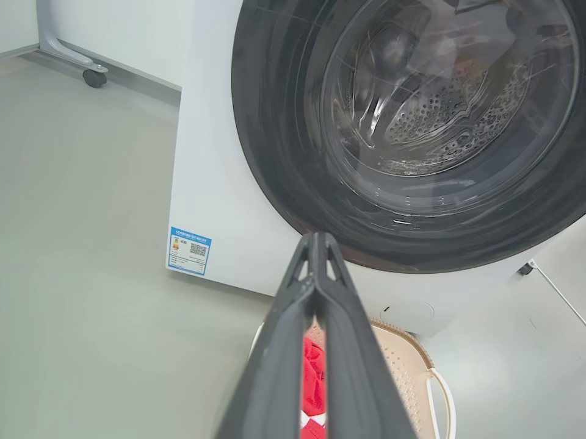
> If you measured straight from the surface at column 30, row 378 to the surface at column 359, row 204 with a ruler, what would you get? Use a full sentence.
Taking depth into account, the surface at column 30, row 378 and the surface at column 359, row 204 are 48.5 cm apart.
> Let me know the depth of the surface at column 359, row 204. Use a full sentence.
The surface at column 359, row 204 appears at a camera distance of 40.5 cm.
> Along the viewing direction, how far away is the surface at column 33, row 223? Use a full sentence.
Seen from the camera, the surface at column 33, row 223 lies at a depth of 54.2 cm.
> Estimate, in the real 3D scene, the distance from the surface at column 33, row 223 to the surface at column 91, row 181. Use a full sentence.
The distance from the surface at column 33, row 223 to the surface at column 91, row 181 is 15.1 cm.
